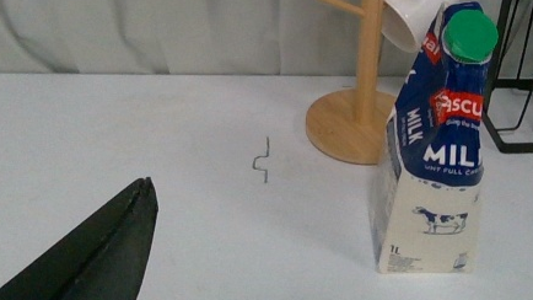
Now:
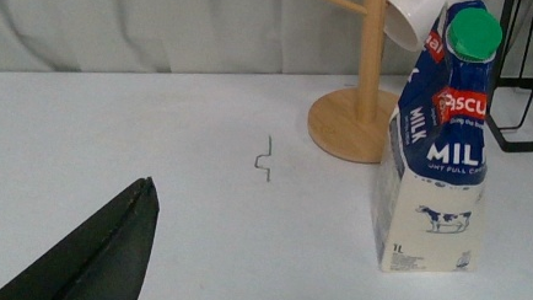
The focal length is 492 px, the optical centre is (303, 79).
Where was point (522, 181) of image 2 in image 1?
[519, 182]
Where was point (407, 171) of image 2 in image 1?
[403, 172]
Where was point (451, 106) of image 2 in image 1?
[447, 107]
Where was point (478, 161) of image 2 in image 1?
[474, 162]
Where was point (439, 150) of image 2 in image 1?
[435, 151]
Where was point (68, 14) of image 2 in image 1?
[66, 15]
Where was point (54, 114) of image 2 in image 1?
[52, 116]
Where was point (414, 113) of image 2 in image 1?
[411, 115]
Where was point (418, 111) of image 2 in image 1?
[414, 112]
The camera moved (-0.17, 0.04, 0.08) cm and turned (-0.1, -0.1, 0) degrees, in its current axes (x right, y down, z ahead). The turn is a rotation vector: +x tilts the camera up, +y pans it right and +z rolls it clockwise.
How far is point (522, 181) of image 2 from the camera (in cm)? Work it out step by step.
In image 1: (519, 182)
Lens distortion: small
Without the rotation = (519, 182) rotated by (0.1, 0.1, 0) degrees = (520, 181)
Parallax in x = 520 − 522 = -2 px, too small to triangulate
Depth ≈ 47.0 cm
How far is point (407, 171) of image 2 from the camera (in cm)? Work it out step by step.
In image 1: (403, 172)
Lens distortion: small
Without the rotation = (403, 172) rotated by (0.1, 0.1, 0) degrees = (404, 171)
Parallax in x = 404 − 407 = -3 px, too small to triangulate
Depth ≈ 32.6 cm
